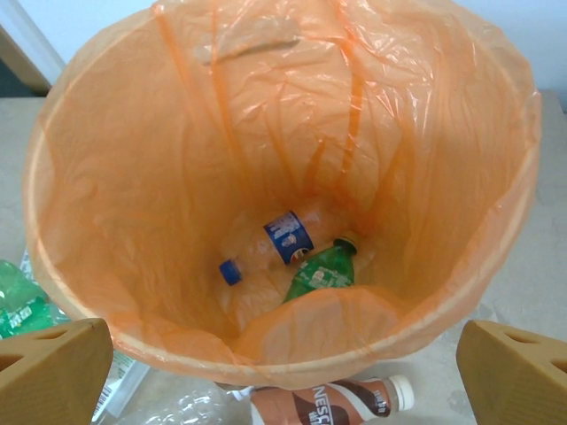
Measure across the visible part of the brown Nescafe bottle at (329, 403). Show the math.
Real span ≈ 16.2 cm
Edges: (251, 410), (414, 397)
Apparent span = √((414 - 251)² + (410 - 397)²) = 164 px
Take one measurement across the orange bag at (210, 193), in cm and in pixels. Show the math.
Real span ≈ 23.9 cm
Edges: (24, 193), (532, 193)
Apparent span = 532 - 24 = 508 px
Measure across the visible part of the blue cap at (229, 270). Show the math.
Real span ≈ 2.8 cm
Edges: (225, 262), (236, 282)
Apparent span = √((236 - 225)² + (282 - 262)²) = 23 px
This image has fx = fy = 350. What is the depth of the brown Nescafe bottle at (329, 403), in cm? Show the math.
Depth = focal length × real span / apparent span = 350 × 16.2 / 164 = 34.6 cm
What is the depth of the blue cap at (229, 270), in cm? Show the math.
Depth = focal length × real span / apparent span = 350 × 2.8 / 23 = 42.6 cm
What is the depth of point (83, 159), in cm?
22.6
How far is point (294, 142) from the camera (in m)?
0.383
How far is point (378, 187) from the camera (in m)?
0.365
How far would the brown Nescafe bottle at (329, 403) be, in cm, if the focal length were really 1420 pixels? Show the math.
Depth = focal length × real span / apparent span = 1420 × 16.2 / 164 = 140.3 cm
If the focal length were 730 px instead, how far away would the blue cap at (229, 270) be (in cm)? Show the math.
Depth = focal length × real span / apparent span = 730 × 2.8 / 23 = 88.9 cm
